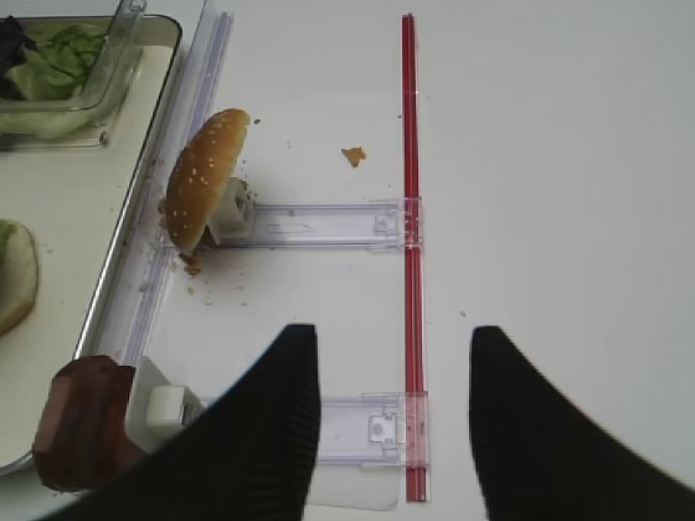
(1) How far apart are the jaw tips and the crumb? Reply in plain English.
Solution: Approximately 33.7 cm.
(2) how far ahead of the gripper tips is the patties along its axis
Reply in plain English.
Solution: I'd say 12.3 cm.
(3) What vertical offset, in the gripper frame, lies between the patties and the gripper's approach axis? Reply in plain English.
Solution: That's 12.0 cm down, gripper frame.
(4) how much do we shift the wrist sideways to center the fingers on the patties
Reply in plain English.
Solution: About 14.1 cm left.
